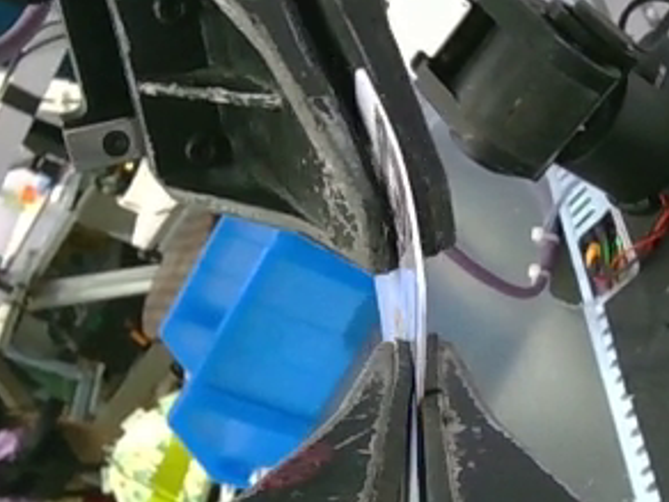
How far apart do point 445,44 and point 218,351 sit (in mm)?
335

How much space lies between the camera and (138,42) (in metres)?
0.18

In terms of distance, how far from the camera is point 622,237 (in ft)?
1.60

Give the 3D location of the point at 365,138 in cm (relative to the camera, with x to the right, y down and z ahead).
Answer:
(0.5, -1.8, 14.6)

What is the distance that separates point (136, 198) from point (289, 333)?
0.78 metres

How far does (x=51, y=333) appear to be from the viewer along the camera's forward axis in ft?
11.65

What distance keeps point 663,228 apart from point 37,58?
20.11 inches

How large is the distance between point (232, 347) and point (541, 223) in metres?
0.25

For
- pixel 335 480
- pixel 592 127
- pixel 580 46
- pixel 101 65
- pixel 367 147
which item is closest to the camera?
pixel 335 480

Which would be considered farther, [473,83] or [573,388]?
[573,388]

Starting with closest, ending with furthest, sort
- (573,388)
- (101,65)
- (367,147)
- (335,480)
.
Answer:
1. (335,480)
2. (367,147)
3. (101,65)
4. (573,388)

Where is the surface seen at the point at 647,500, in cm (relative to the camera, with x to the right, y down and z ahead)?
(14.4, 11.6, 40.2)

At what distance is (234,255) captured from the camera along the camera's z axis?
0.79 m

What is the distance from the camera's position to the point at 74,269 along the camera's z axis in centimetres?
315.9

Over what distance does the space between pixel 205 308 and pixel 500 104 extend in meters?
0.46

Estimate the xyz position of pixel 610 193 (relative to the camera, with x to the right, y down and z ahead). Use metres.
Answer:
(0.149, -0.031, 0.470)

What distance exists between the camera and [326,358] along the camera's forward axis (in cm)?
71.1

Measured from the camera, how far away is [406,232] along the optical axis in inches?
5.58

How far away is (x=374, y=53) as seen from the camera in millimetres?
149

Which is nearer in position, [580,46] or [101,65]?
[101,65]

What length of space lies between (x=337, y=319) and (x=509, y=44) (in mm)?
339

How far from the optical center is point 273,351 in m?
0.69
